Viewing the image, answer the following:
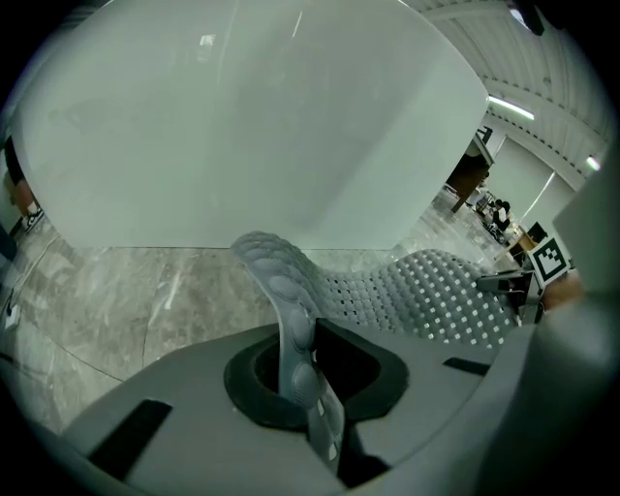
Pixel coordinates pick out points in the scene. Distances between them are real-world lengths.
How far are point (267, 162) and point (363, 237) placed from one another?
1.084 ft

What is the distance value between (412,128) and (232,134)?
0.297 m

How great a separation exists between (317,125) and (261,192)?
0.148m

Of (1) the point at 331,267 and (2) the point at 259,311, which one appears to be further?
(1) the point at 331,267

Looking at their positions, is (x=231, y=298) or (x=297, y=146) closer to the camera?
(x=297, y=146)

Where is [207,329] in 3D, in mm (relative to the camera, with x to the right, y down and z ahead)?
(-200, 160, 224)

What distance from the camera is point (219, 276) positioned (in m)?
0.302

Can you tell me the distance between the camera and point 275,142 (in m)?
0.189

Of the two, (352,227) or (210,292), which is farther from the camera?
(352,227)

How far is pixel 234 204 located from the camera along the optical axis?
26.2 centimetres

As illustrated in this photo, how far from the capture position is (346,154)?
222 mm

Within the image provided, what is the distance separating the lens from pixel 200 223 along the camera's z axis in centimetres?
27.5

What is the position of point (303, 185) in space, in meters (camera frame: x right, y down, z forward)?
(-0.015, -0.114, 0.259)

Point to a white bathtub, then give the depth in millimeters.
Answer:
(241, 117), 149 millimeters

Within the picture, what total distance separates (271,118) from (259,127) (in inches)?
0.85

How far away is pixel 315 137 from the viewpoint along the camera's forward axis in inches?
7.56

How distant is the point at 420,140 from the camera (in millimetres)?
206

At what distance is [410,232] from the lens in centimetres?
63.2
